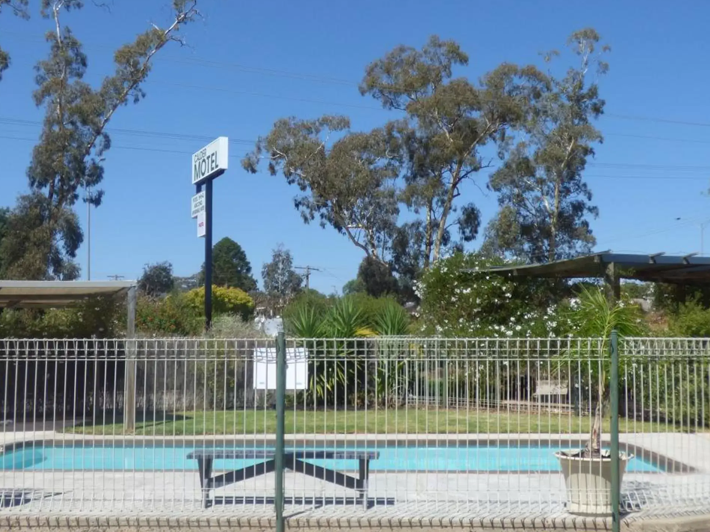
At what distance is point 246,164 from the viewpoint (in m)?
38.0

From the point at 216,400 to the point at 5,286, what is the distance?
261 inches

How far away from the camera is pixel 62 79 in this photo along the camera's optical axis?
3539 cm

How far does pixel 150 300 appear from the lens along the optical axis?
76.6 ft

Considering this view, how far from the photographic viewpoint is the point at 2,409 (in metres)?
13.9

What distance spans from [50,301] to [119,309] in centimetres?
201

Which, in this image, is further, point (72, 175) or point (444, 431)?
point (72, 175)

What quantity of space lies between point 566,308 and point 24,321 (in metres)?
12.5

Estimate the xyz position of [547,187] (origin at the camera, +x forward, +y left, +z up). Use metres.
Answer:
(39.16, -8.16, 3.32)

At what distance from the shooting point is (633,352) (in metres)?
9.16

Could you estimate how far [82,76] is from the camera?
3579 centimetres

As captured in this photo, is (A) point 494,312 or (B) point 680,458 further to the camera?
(A) point 494,312

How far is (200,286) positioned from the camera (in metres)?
55.3

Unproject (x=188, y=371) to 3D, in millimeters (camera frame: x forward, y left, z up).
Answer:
(10667, 1910, -1217)

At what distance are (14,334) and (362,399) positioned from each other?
507 inches

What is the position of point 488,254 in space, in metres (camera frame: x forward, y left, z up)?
(37.68, -5.44, 0.47)

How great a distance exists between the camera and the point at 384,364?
9.47 metres

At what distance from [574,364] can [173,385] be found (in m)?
4.50

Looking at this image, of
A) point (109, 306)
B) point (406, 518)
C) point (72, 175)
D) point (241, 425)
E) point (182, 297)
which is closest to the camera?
point (406, 518)

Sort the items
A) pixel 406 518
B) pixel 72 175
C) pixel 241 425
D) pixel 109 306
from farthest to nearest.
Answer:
1. pixel 72 175
2. pixel 109 306
3. pixel 241 425
4. pixel 406 518

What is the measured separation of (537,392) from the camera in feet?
31.5

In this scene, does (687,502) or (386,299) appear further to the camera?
(386,299)

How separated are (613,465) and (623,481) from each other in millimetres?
1617
